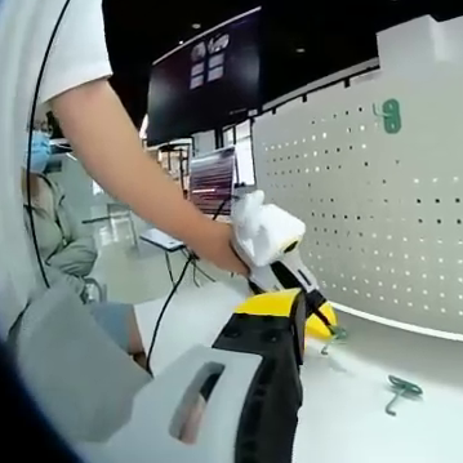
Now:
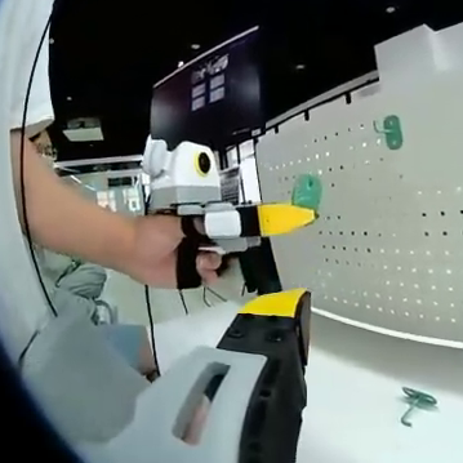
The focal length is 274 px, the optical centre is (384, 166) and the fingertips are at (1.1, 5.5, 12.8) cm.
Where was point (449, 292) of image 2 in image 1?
[440, 281]
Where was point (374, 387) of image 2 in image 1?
[360, 375]
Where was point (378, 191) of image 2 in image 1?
[373, 175]
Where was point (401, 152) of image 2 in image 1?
[399, 137]
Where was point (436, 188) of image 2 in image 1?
[432, 176]
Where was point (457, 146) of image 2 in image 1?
[455, 134]
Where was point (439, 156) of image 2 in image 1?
[436, 143]
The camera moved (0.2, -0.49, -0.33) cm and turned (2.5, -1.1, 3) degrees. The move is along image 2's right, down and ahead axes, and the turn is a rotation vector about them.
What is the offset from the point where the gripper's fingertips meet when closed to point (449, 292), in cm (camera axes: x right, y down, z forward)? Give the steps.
In image 1: (440, 281)
Lens distortion: too large to triangulate
Depth by eye ≈ 32.7 cm
Right of the camera ≈ 8.5 cm
Down from the camera ≈ 16.6 cm
Offset = (right, down, depth) − fingertips = (8.5, 16.6, 32.7) − (1.1, 5.5, 12.8) = (7.4, 11.1, 19.9) cm
If I closed now, would that point be between the fingertips? no
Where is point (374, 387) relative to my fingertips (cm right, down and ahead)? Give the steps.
In image 1: (360, 375)
Lens distortion: too large to triangulate
Depth by eye ≈ 25.9 cm
Right of the camera ≈ -1.3 cm
Down from the camera ≈ 27.7 cm
Offset = (right, down, depth) − fingertips = (-1.3, 27.7, 25.9) − (1.1, 5.5, 12.8) = (-2.4, 22.2, 13.1) cm
If I closed now, would that point be between the fingertips? no
